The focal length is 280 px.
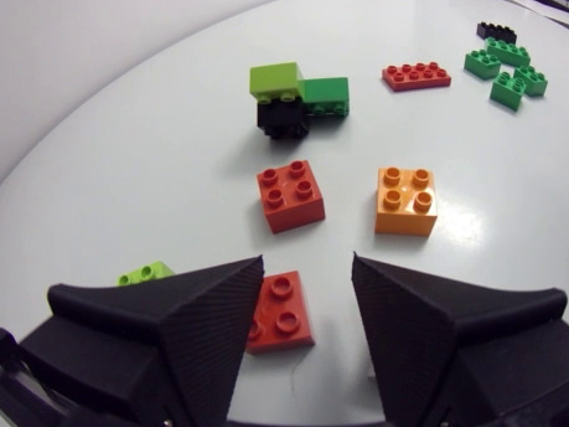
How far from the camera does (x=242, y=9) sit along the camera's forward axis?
54.9cm

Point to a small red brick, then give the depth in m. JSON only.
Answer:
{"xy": [282, 312], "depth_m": 0.110}

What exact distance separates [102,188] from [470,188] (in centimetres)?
29.7

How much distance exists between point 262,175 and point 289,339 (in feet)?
0.29

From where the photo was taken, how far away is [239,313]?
0.272 ft

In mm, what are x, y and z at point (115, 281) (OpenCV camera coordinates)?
(-113, 47, 160)

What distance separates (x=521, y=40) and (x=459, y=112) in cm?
33.6

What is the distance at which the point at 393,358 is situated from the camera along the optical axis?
0.06 m

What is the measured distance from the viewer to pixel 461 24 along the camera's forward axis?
1.066ft

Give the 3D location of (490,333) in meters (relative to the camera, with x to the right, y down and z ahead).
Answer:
(0.033, 0.021, 0.034)

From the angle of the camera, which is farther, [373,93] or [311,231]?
[373,93]

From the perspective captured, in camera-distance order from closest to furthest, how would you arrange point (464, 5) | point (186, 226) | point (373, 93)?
point (186, 226), point (373, 93), point (464, 5)

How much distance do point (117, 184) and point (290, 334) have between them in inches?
8.00

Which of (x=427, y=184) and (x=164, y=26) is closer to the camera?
(x=427, y=184)

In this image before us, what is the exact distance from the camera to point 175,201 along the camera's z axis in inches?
7.55

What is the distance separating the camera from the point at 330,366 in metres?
0.11

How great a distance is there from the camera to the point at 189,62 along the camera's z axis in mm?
366

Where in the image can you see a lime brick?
(145, 274)

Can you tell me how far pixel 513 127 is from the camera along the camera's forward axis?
0.17 metres
